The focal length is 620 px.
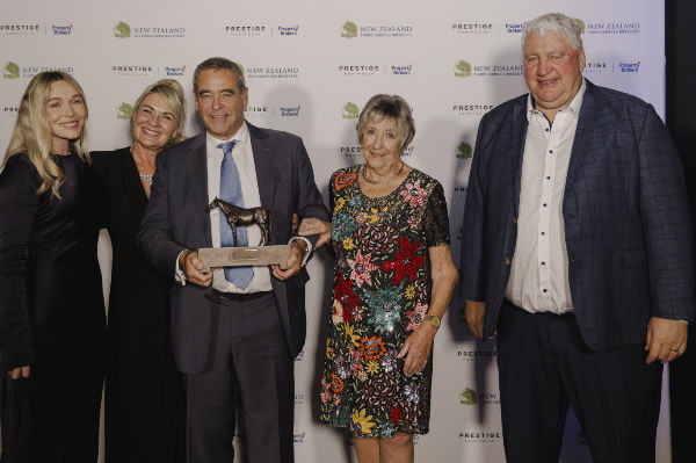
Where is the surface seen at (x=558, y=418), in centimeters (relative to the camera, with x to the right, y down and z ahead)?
(73, 65, 217)

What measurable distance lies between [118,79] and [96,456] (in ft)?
6.12

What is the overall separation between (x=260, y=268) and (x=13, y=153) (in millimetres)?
1139

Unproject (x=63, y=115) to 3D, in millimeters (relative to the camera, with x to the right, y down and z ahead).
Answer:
(-1166, -475, 2551)

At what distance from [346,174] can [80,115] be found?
1142 millimetres

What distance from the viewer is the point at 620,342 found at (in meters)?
2.04

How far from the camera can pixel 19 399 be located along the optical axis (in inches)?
95.6

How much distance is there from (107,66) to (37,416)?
1790 millimetres

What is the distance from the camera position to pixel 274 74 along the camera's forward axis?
10.7 ft

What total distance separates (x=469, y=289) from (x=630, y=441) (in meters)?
0.73

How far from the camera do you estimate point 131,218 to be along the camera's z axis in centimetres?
262

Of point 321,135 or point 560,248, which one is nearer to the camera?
point 560,248

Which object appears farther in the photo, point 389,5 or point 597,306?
point 389,5

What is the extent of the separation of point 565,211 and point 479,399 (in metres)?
1.58

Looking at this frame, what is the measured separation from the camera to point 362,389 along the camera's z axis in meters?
2.36

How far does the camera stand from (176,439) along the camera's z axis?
2633 millimetres

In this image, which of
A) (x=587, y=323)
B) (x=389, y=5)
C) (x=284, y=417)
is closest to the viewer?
(x=587, y=323)

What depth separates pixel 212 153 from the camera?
244cm

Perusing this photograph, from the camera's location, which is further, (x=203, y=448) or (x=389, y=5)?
(x=389, y=5)

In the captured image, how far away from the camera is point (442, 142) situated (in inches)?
128

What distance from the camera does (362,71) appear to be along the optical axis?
10.6 feet

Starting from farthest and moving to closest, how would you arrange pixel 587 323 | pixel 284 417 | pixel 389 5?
1. pixel 389 5
2. pixel 284 417
3. pixel 587 323

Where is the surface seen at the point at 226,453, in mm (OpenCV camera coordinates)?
(-468, 855, 2404)
